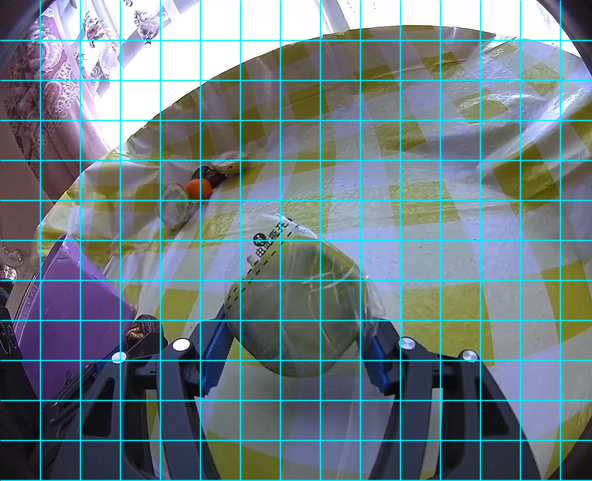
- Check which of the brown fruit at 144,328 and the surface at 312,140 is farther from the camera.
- the surface at 312,140
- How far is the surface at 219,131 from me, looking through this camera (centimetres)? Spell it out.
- thirty-six centimetres
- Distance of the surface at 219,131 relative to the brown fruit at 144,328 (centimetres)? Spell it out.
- thirty-six centimetres
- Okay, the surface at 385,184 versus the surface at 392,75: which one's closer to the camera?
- the surface at 385,184
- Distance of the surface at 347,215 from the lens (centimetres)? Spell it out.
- nineteen centimetres
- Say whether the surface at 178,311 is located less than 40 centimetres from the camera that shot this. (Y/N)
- Y
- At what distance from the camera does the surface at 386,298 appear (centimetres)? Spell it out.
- thirteen centimetres
